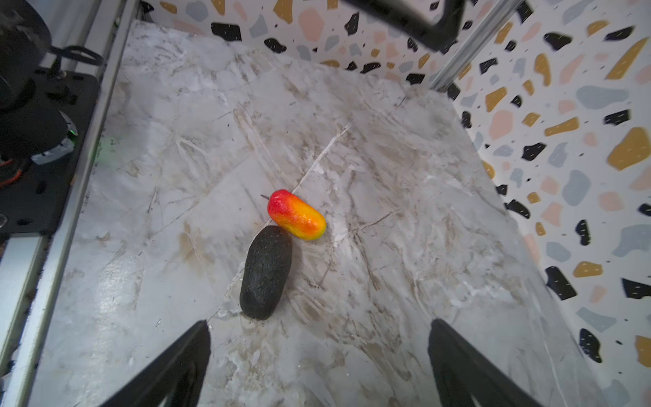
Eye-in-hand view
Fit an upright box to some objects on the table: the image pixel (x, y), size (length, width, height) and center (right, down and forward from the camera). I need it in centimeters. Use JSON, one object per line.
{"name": "dark green avocado", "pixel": [268, 264], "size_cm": [8.2, 4.4, 4.7], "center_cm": [-6.6, 7.1, 24.8]}

